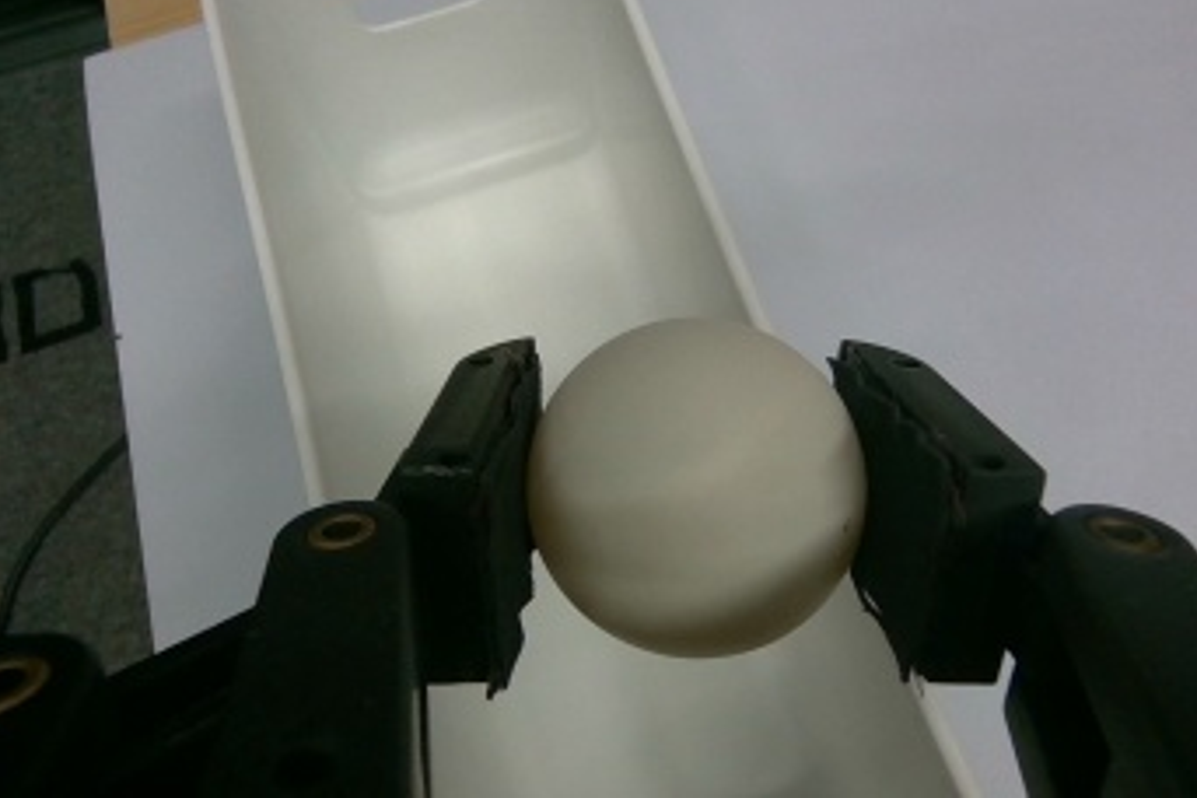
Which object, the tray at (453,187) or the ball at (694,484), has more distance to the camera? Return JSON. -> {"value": "tray"}
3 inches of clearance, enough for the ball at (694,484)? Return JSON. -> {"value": true}
